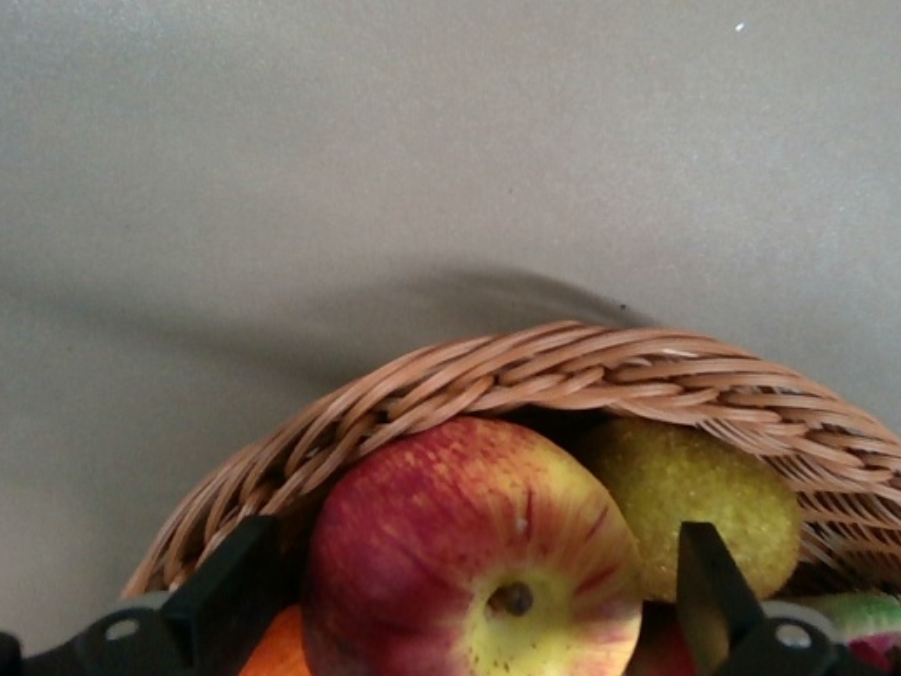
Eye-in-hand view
Question: If this photo were rotated 90 degrees counterclockwise, would the basket seen at (891, 525) end up nearer the bottom or top?
A) bottom
B) top
Answer: B)

Question: If this photo were printed across a two-page spread, which page would the basket seen at (891, 525) be on, left or right?
A) right
B) left
Answer: A)

